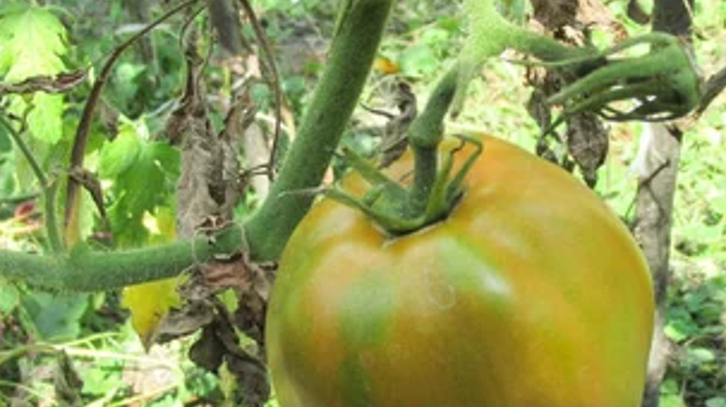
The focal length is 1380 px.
<question>distance the thick stem at pixel (430, 142) and the tomato calyx at pixel (410, 197)
[centimeters]</question>
<answer>About 1.4 cm.</answer>
<question>How far from the camera would you say the tomato calyx at pixel (410, 197) is (centimeters)?</question>
<answer>About 29.3 cm.</answer>
<question>please estimate depth for the thick stem at pixel (430, 142)
[centimeters]</question>
<answer>About 28.5 cm.</answer>
<question>Please determine how far apart the surface at (331, 312) and the tomato at pixel (463, 343) are. [centimeters]</question>
<answer>About 2.9 cm.</answer>
<question>Tell me the distance from the camera to the tomato at pixel (463, 343). [centimeters]</question>
<answer>About 28.0 cm.</answer>
